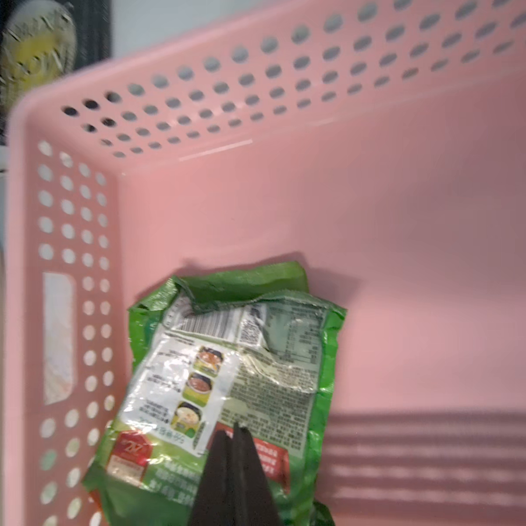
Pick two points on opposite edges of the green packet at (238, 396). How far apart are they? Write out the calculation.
True span ≈ 12.4 cm
Edge pixels: (128, 388), (330, 403)
Apparent span = √((330 - 128)² + (403 - 388)²) = 203 px
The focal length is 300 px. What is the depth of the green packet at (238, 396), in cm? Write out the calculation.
Depth = focal length × true span / apparent span = 300 × 12.4 / 203 = 18.3 cm
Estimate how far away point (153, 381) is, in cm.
18.8
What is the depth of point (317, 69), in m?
0.160
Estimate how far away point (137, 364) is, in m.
0.215
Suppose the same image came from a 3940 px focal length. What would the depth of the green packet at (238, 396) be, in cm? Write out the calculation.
Depth = focal length × true span / apparent span = 3940 × 12.4 / 203 = 240.7 cm
